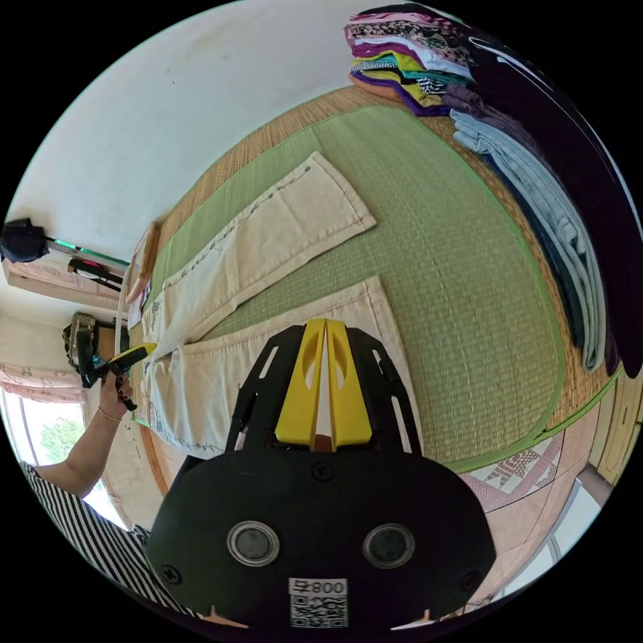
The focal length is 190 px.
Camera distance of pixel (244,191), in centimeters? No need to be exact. It's 35cm away.
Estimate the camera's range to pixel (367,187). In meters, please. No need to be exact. Somewhere near 0.22m.
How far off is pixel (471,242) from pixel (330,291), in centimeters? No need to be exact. roughly 18cm
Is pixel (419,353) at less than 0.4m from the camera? yes
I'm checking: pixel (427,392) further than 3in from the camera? yes
